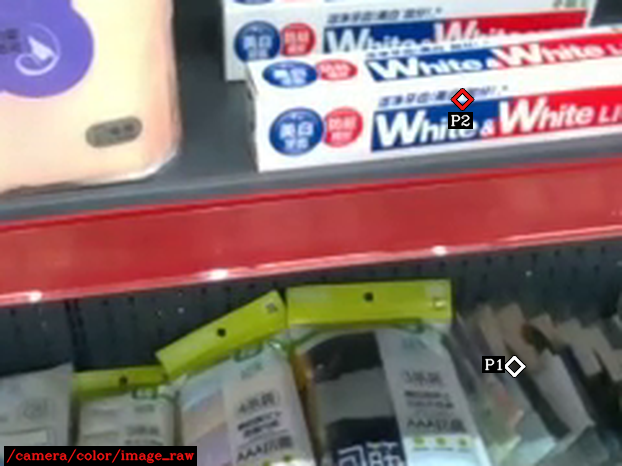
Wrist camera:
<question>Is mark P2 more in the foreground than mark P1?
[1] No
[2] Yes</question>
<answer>[2]</answer>
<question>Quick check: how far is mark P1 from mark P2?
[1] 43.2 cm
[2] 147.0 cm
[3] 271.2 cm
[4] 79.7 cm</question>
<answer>[1]</answer>
